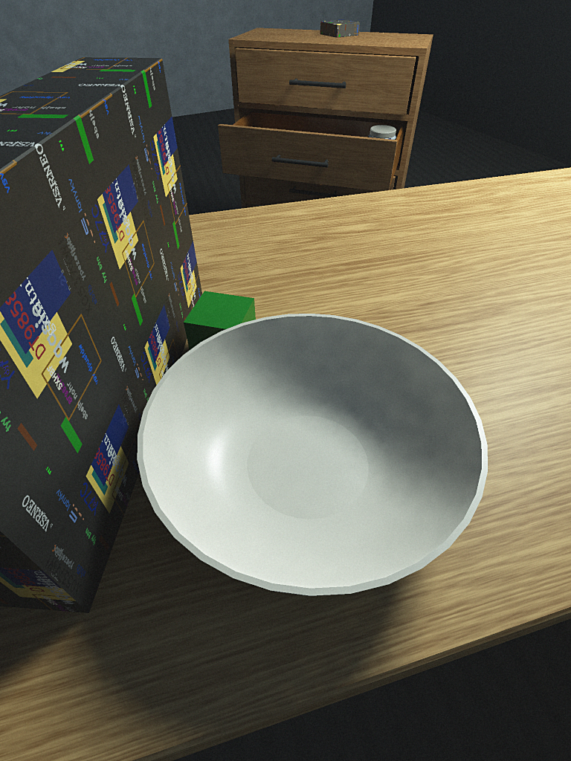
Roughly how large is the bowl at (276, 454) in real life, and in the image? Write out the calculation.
Actual size ≈ 18.8 cm
Opposite edges: (137, 454), (487, 454)
Size in pixels = 487 - 137 = 350 px
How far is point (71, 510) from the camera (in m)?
0.201
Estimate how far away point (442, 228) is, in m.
0.521
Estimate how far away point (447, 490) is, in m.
0.240
